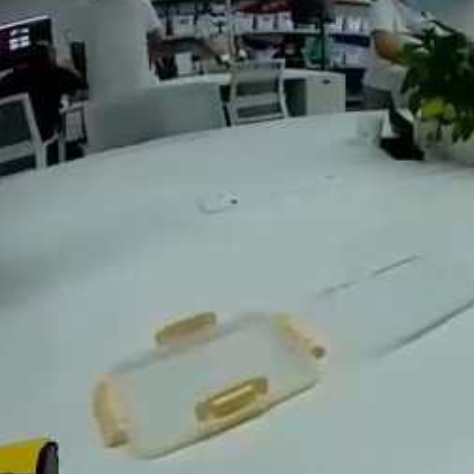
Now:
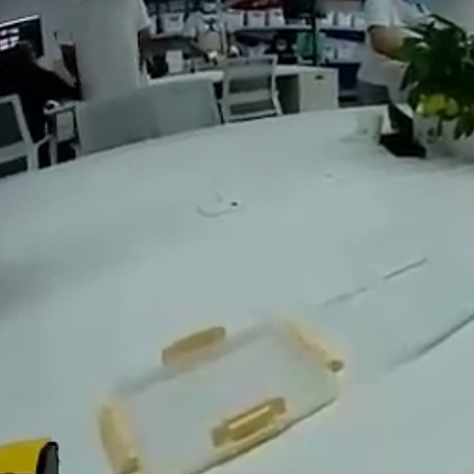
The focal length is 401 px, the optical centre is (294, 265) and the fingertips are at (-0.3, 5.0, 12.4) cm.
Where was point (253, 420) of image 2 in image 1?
[236, 398]
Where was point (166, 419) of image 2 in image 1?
[155, 395]
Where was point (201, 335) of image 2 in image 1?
[193, 320]
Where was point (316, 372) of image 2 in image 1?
[300, 358]
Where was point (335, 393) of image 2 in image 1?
[316, 377]
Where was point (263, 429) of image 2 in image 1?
[246, 408]
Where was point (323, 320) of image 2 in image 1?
[310, 310]
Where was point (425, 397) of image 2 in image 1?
[406, 384]
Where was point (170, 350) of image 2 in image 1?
[164, 333]
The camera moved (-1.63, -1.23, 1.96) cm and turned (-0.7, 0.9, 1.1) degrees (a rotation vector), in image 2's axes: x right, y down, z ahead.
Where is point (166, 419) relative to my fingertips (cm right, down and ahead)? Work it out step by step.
In image 1: (155, 395)
Lens distortion: large, but it has little effect on this depth
Corrected for the turn = (155, 395) rotated by (0.7, -0.9, -1.1) degrees = (151, 393)
Parallax in y = 393 - 419 = -26 px
Pixels from centre = 393 - 265 = 128 px
Depth = (focal length · move down - pixels from centre · move ahead) / parallax = (401 · (-1.23) - 128 · 1.96) / (-26) = (-493.23 - 250.88) / (-26) = -744.11 / (-26) = 28.6 cm
Right of the camera ≈ -10.0 cm
Down from the camera ≈ 12.0 cm
From the fingertips = (right, down, depth) - fingertips = (-10.0, 12.0, 28.6) - (-0.3, 5.0, 12.4) = (-9.7, 7.0, 16.2) cm
Is that point where the fingertips would close? no
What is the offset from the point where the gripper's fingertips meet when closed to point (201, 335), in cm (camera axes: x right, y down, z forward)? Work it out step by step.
In image 1: (193, 320)
Lens distortion: small
Corrected for the turn = (193, 320) rotated by (0.7, -0.9, -1.1) degrees = (187, 317)
Parallax in y = 317 - 335 = -18 px
Pixels from centre = 317 - 265 = 52 px
Depth = (focal length · move down - pixels from centre · move ahead) / parallax = (401 · (-1.23) - 52 · 1.96) / (-18) = (-493.23 - 101.92) / (-18) = -595.15 / (-18) = 33.1 cm
Right of the camera ≈ -8.0 cm
Down from the camera ≈ 5.9 cm
From the fingertips = (right, down, depth) - fingertips = (-8.0, 5.9, 33.1) - (-0.3, 5.0, 12.4) = (-7.7, 0.9, 20.7) cm
Is that point where the fingertips would close? no
